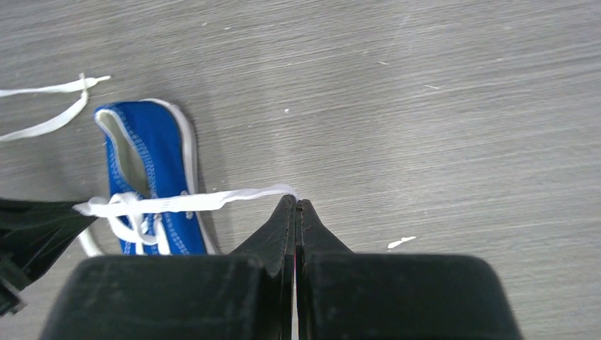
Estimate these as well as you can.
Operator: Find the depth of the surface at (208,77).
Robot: 28.4cm
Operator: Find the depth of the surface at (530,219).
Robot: 28.1cm
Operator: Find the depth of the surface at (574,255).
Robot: 28.3cm
